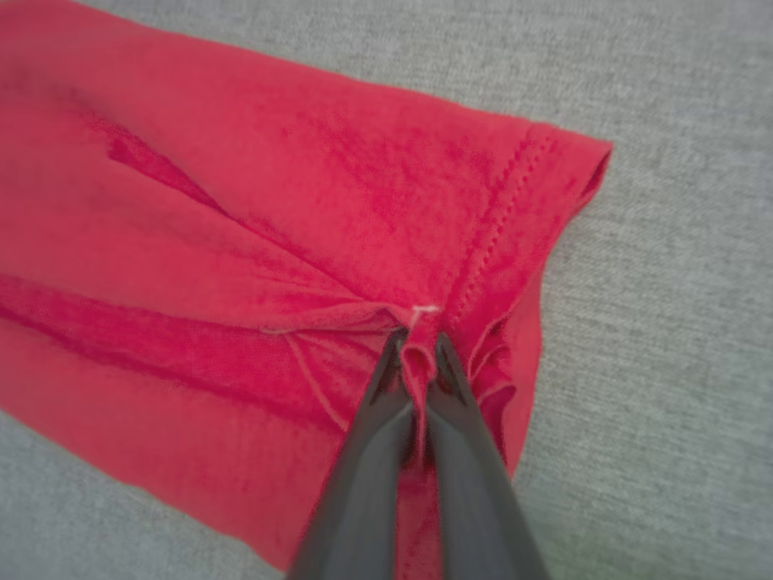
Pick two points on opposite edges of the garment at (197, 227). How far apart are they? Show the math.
True size ≈ 13.6 cm
Edges: (132, 484), (243, 50)
Size in the image = √((243 - 132)² + (484 - 50)²) = 448 px
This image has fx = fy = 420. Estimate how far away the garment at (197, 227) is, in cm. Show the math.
Distance from the camera = focal length × true size / size in the image = 420 × 13.6 / 448 = 12.8 cm
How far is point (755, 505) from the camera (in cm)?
8.8
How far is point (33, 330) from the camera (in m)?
0.138
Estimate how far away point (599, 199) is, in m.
0.102
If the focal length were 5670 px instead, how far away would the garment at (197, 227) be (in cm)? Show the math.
Distance from the camera = focal length × true size / size in the image = 5670 × 13.6 / 448 = 172.1 cm
